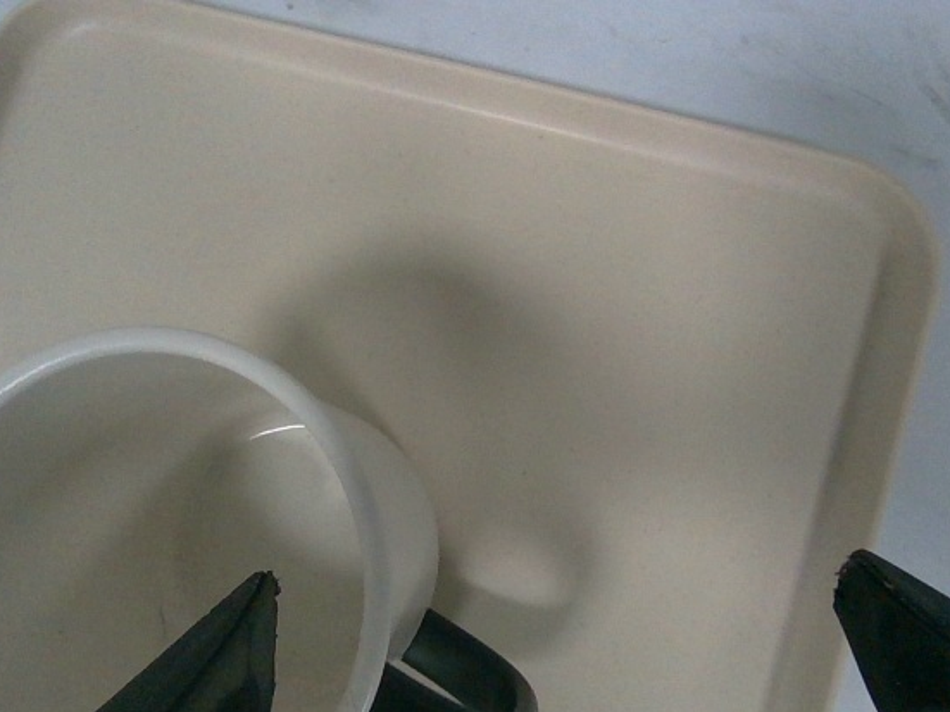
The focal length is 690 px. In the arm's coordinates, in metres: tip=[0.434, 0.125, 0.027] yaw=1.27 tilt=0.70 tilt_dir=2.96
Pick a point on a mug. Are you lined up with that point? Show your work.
Mug: at (145, 466)
Spot straight below the gripper: (533, 557)
Offset right in the image ≈ -0.105 m
Offset up in the image ≈ 0.023 m
Image right, in the arm's axes = (cos(yaw), sin(yaw)) = (cos(1.27), sin(1.27)) = (0.296, 0.955)
Image up, in the arm's axes = (-sin(yaw), cos(yaw)) = (-0.955, 0.296)
Move = offset right * image right + offset up * image up = -0.105 * (0.296, 0.955) + 0.023 * (-0.955, 0.296) = (-0.053, -0.093) m
Target = tip + move = (0.434, 0.125) + (-0.053, -0.093) = (0.381, 0.032) m
Distance to move = sqrt((-0.053)^2 + (-0.093)^2) = 0.107 m
Lined up (within 0.02 m)? 0.107 >= 0.02, so no
